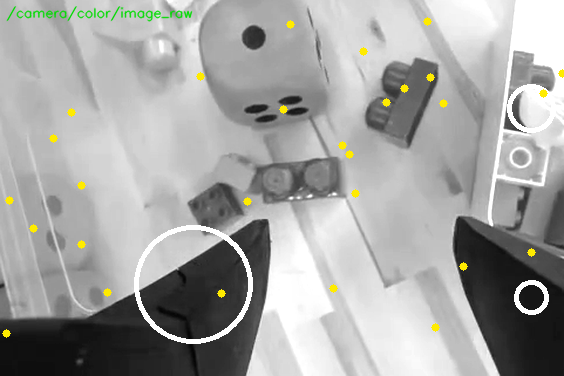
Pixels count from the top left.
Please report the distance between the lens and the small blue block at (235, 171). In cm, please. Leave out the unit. 29.4
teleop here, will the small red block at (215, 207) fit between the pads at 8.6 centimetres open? Yep.
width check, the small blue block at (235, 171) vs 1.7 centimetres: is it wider Yep.
